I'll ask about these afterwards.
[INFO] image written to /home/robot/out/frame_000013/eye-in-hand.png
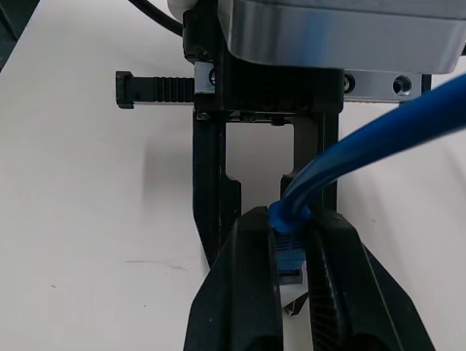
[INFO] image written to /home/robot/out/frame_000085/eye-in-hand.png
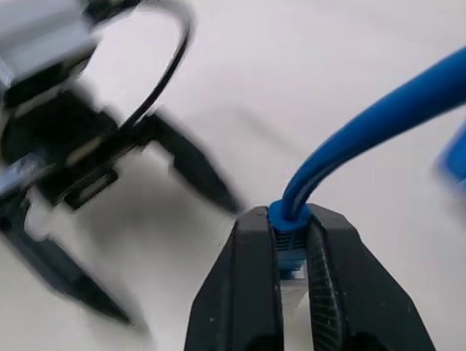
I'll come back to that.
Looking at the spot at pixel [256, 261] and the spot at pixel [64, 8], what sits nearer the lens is the spot at pixel [256, 261].
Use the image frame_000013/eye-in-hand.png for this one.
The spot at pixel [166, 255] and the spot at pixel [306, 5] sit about 10.5 cm from each other.
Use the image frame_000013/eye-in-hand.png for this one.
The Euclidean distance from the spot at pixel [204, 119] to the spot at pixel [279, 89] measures 2.5 cm.
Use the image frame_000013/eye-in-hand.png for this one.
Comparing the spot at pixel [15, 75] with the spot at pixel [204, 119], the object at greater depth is the spot at pixel [15, 75].
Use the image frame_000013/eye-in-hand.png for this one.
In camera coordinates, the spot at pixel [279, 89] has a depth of 11.0 cm.
